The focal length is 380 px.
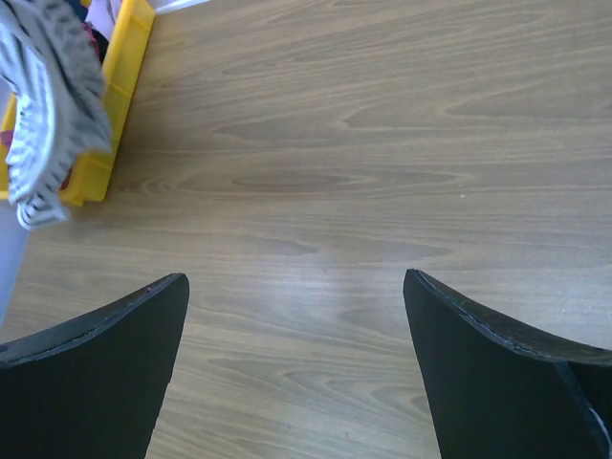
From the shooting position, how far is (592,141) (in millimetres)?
319

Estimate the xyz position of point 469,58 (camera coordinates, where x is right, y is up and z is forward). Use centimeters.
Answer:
(16.5, 17.8, 38.4)

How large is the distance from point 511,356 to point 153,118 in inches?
23.68

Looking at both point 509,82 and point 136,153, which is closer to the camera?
point 509,82

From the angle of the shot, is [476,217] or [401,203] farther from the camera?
[401,203]

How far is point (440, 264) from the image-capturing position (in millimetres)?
345

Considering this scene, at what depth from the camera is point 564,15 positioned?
356mm

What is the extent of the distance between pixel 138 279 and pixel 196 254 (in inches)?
3.96

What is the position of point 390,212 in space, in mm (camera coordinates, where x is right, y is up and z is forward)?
(83, 19, 378)

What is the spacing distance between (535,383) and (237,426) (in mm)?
384

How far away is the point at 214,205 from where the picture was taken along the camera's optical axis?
18.71 inches

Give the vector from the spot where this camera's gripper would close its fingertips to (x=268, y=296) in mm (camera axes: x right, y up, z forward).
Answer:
(-38, -51, 261)

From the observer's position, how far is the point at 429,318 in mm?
119

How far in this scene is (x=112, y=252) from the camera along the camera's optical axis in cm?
53.3

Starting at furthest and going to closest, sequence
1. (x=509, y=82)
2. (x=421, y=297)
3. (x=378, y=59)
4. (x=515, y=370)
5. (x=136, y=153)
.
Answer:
(x=136, y=153) → (x=378, y=59) → (x=509, y=82) → (x=421, y=297) → (x=515, y=370)

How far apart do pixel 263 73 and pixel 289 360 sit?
36.3 centimetres

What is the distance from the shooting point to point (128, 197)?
21.58 inches

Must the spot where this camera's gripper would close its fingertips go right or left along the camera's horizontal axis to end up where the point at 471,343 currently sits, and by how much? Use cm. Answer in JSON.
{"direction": "right", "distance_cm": 4.4}

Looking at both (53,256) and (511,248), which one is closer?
(511,248)

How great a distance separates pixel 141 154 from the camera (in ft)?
1.838

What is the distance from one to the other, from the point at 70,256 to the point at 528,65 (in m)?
0.641

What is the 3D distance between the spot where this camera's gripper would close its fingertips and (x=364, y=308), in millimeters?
229

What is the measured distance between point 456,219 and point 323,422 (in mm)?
226

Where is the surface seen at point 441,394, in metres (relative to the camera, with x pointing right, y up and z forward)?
(0.039, -0.048, 0.110)

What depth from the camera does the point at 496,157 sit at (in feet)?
1.143

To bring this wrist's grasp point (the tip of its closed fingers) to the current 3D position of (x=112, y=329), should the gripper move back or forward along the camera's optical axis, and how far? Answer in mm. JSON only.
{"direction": "back", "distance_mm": 57}

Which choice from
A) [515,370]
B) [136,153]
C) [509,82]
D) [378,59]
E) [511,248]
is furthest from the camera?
[136,153]
